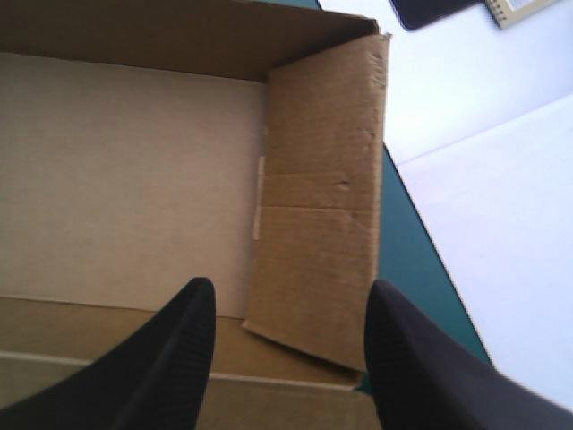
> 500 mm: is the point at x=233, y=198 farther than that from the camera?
No.
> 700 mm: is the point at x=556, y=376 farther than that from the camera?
No.
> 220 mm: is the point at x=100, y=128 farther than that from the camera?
Yes.
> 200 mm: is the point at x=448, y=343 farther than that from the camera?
No.
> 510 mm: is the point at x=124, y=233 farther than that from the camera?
No.
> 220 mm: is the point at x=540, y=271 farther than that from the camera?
Yes.
